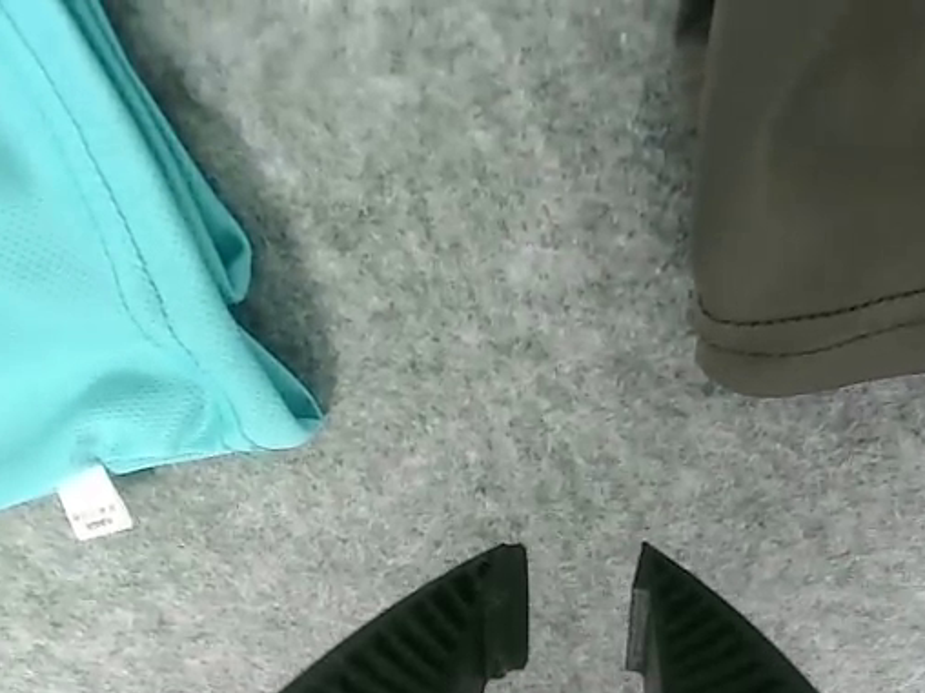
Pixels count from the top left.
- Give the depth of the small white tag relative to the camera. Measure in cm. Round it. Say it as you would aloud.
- eighteen centimetres
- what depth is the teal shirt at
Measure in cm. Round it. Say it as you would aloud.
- seventeen centimetres
